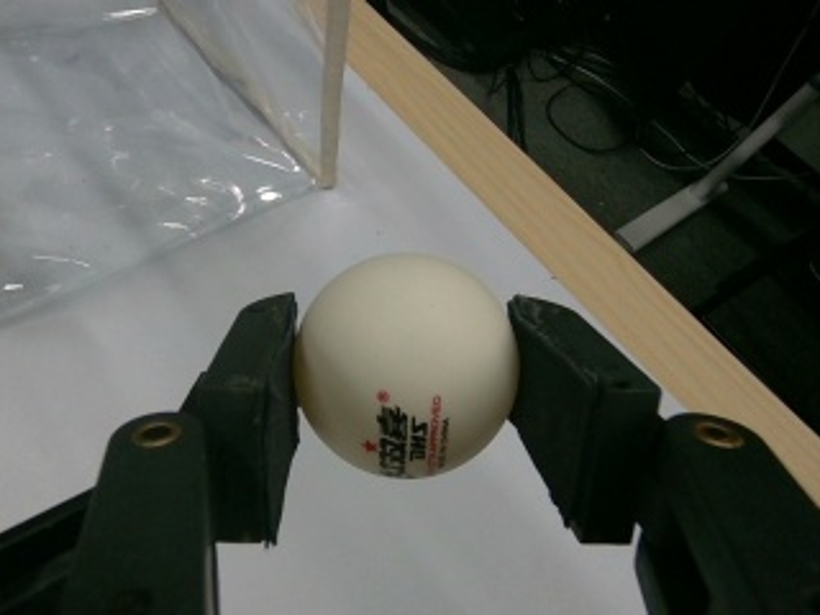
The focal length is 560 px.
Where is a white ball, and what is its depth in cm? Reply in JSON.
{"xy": [406, 367], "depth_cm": 8.0}
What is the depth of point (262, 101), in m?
0.38
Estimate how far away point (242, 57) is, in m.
0.41
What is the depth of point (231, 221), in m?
0.33
